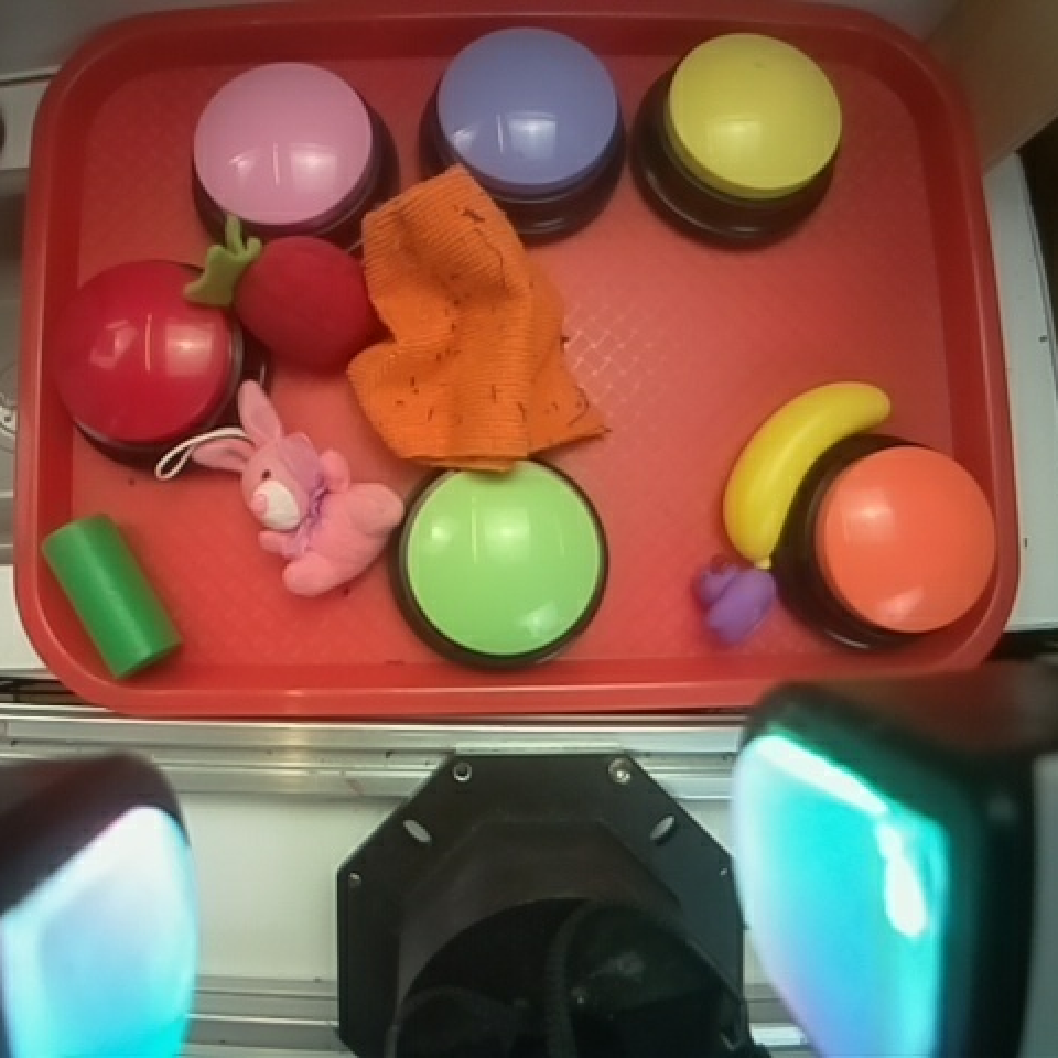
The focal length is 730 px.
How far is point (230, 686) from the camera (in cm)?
28.0
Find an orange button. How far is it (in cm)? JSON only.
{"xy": [904, 538], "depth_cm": 25.9}
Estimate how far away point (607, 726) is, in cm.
28.5
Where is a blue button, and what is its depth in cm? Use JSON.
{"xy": [527, 111], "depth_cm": 26.8}
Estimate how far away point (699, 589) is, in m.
0.283
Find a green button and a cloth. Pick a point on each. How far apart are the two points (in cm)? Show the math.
Green button: pixel (503, 560), depth ≈ 26.1 cm
Cloth: pixel (468, 331), depth ≈ 25.4 cm
Offset in the image plane ≈ 8.1 cm
Depth offset = 26.1 - 25.4 = 0.7 cm
Total distance = √(offset in the image plane² + depth offset²) = √(8.1² + 0.7²) = 8.1 cm
